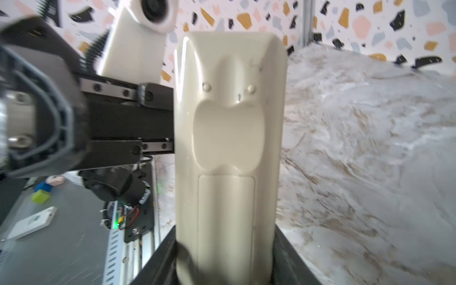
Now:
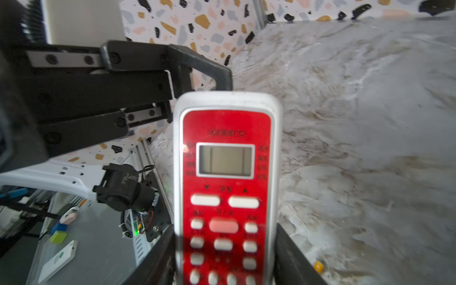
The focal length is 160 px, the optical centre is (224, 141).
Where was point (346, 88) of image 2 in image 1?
[391, 148]
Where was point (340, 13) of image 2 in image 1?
[400, 57]
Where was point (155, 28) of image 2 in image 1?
[193, 13]
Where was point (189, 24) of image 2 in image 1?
[230, 19]
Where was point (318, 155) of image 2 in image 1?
[339, 219]
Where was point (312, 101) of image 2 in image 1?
[345, 150]
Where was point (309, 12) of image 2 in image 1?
[363, 44]
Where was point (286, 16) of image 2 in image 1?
[335, 41]
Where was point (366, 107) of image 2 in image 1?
[412, 182]
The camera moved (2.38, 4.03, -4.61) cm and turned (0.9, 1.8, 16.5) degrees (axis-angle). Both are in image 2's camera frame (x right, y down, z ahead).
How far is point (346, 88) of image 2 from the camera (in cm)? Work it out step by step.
In image 1: (391, 148)
Lens distortion: small
Corrected for the turn = (391, 148) rotated by (-0.9, -1.8, -16.5) degrees = (376, 105)
Parallax in x = 376 − 346 = 30 px
Pixels from centre = 376 − 224 = 152 px
Depth = (focal length × move right − pixels from centre × move ahead) ÷ parallax = (160 × 2.38 − 152 × (-4.61)) ÷ 30 = (380.8 − (-700.72)) ÷ 30 = 1081.52 ÷ 30 = 36.1 cm
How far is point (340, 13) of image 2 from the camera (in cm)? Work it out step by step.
In image 1: (400, 57)
Lens distortion: small, but non-square pixels can throw off triangulation
Estimated depth ≈ 50.3 cm
